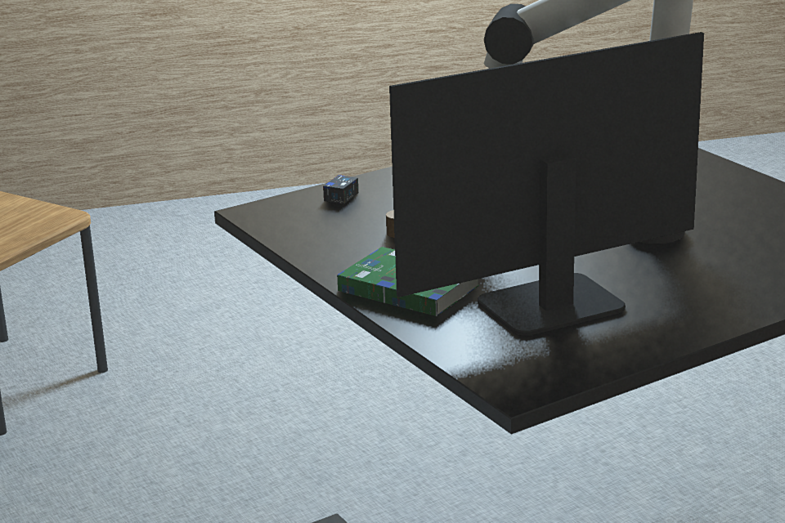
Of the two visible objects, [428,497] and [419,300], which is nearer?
[419,300]

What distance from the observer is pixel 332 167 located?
5378 mm

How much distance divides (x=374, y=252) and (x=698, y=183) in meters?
0.77

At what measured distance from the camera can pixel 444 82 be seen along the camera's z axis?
2.39m

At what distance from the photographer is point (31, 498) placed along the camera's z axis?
11.729ft

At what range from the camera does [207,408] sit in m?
3.94

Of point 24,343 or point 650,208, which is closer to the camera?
point 650,208

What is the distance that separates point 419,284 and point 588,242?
325 mm

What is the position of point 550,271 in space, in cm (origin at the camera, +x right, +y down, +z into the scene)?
(27.0, 1.7, 258.1)

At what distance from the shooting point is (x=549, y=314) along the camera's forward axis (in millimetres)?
2595

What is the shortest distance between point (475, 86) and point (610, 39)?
3.12 meters

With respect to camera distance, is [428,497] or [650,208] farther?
[428,497]

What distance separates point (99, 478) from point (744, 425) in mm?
1592

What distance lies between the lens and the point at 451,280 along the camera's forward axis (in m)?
2.53

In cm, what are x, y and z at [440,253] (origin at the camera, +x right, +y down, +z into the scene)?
(7.9, -1.3, 250.3)

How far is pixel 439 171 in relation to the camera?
2444mm

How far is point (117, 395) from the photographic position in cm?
402.3

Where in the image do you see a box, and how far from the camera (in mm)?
(340,189), 3099 mm
